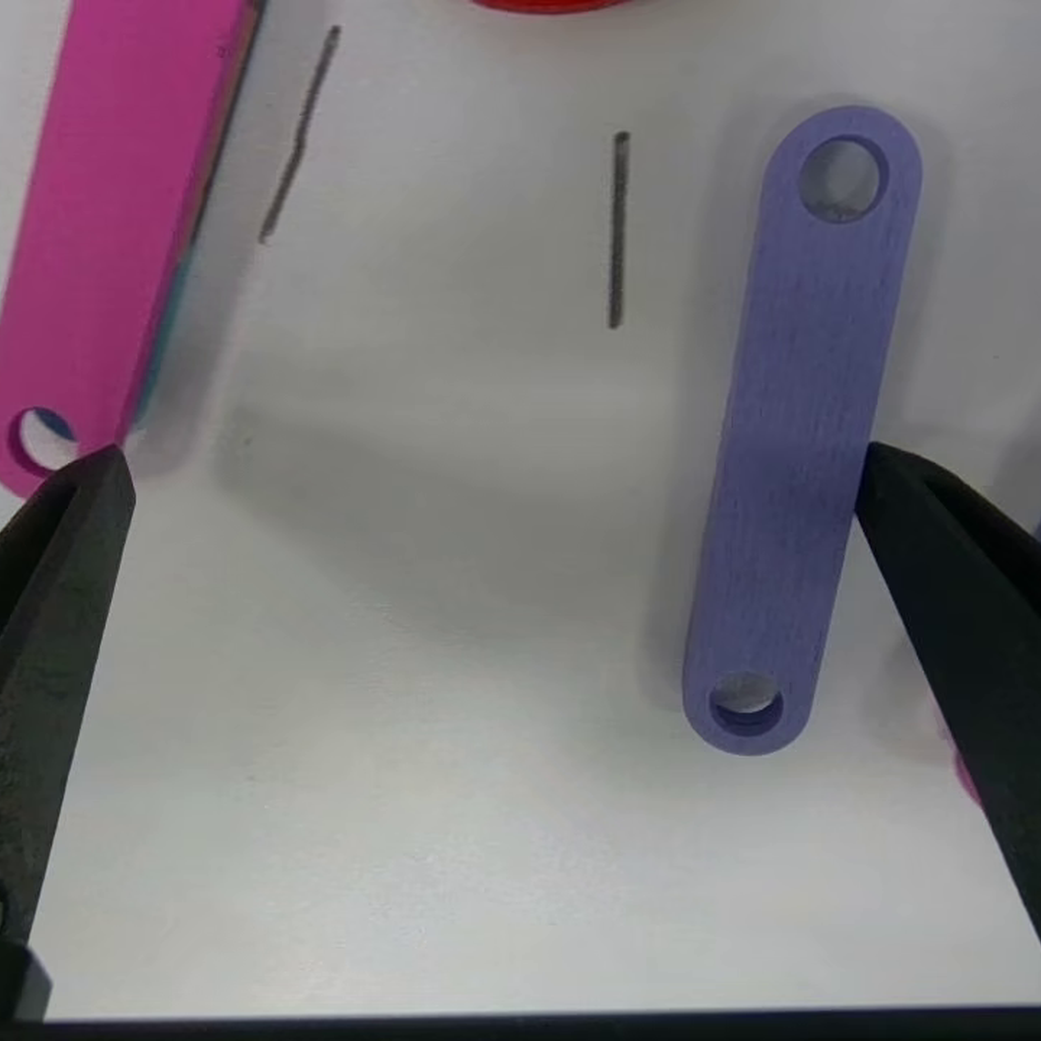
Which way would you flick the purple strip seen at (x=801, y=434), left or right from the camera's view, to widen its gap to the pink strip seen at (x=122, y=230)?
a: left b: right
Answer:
b
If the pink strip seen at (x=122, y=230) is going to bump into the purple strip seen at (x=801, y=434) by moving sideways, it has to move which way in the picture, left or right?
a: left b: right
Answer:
b
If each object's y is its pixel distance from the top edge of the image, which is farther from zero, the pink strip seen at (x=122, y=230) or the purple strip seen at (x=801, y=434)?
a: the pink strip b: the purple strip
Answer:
b
